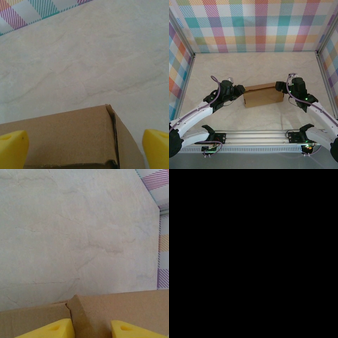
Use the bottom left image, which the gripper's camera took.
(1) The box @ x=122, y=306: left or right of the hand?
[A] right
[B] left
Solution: A
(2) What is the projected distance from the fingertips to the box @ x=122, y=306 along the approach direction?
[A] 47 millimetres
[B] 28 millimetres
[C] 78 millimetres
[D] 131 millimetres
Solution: B
